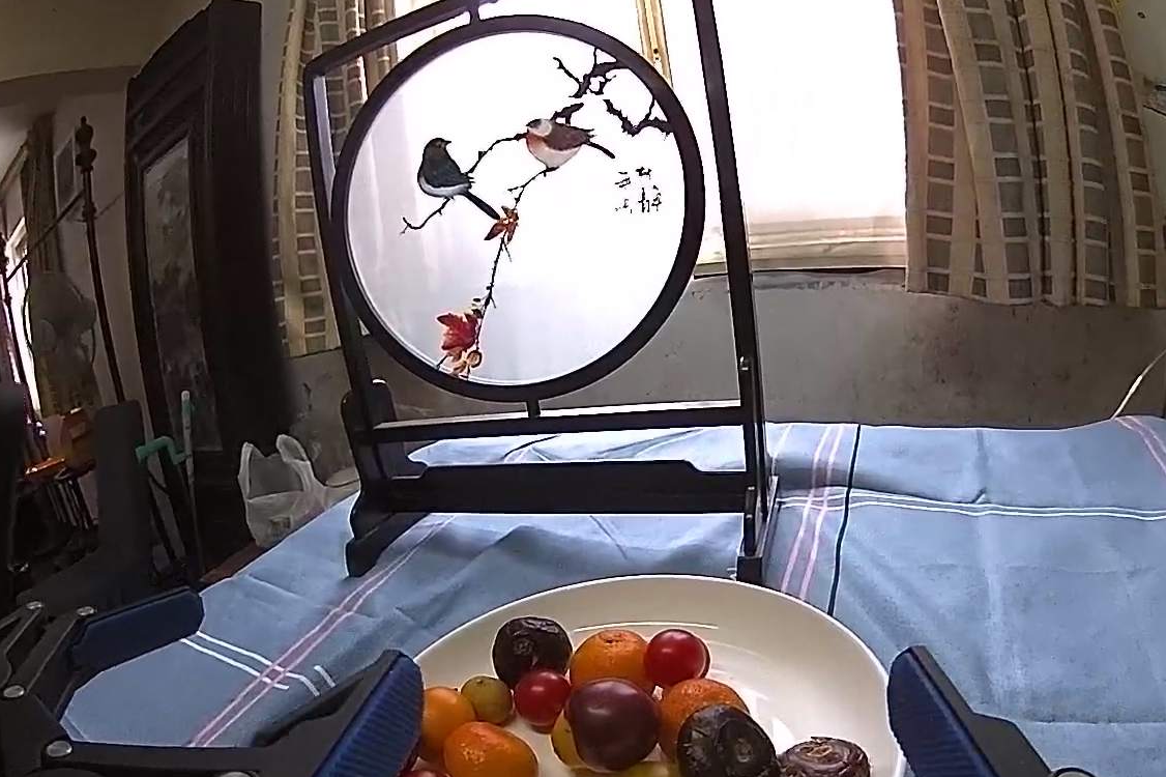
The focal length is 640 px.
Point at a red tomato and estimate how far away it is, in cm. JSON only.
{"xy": [673, 657], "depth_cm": 29.1}
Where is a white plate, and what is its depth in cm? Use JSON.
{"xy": [806, 675], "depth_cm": 30.8}
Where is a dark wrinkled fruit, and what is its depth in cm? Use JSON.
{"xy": [725, 755], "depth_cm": 22.4}
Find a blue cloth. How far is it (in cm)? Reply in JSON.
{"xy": [1105, 587], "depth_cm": 33.8}
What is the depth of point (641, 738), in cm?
23.4
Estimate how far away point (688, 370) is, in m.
1.171
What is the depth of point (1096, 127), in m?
0.653
